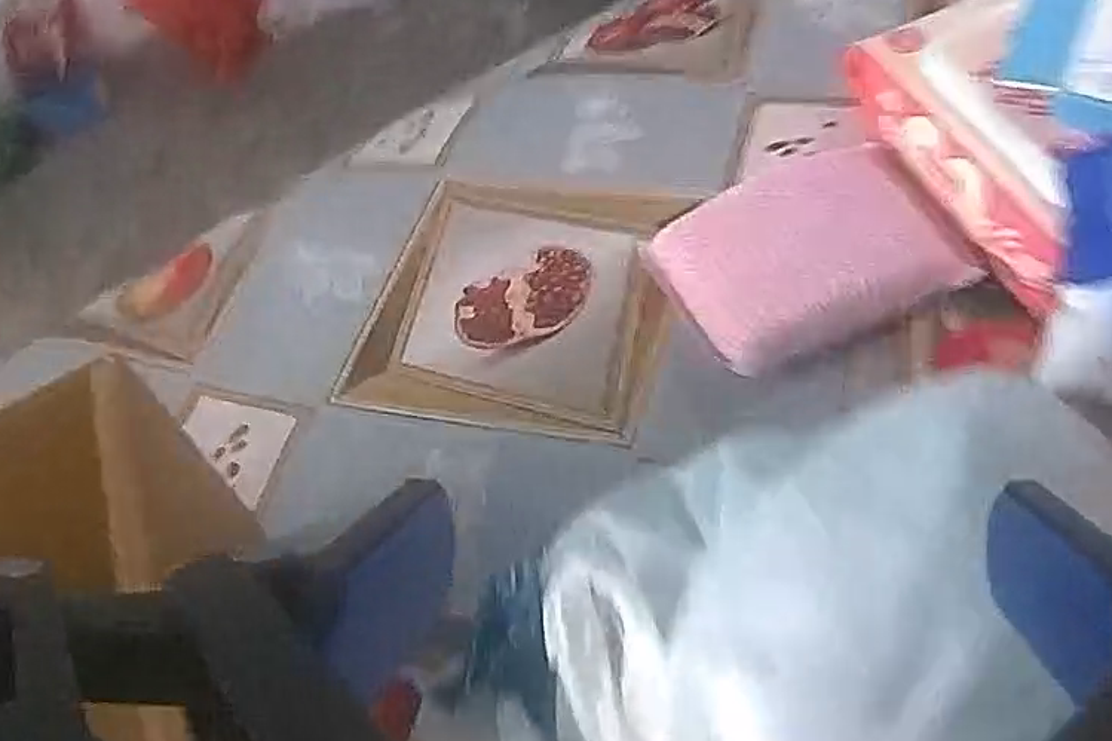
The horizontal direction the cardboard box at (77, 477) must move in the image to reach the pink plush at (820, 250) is right.
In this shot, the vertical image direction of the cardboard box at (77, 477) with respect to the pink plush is down.
